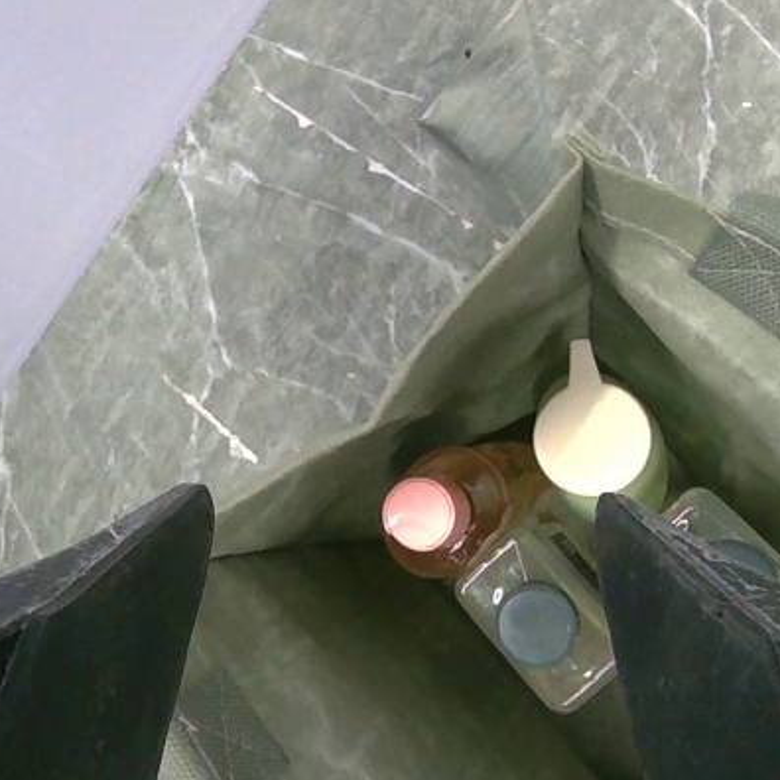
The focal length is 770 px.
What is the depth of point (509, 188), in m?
0.44
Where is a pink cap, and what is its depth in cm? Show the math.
Position in the image: (424, 511)
Opposite edges: (383, 514), (469, 514)
Size in pixels = 469 - 383 = 86 px
True size ~ 3.6 cm
Distance from the camera = focal length * true size / size in pixels = 770 * 3.6 / 86 = 32.2 cm
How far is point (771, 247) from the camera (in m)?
0.21
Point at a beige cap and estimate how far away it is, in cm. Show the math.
Position in the image: (591, 432)
Opposite edges: (556, 395), (630, 484)
Size in pixels = sqrt((630 - 556)**2 + (484 - 395)**2) = 116 px
True size ~ 4.7 cm
Distance from the camera = focal length * true size / size in pixels = 770 * 4.7 / 116 = 31.2 cm
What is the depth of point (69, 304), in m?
0.63
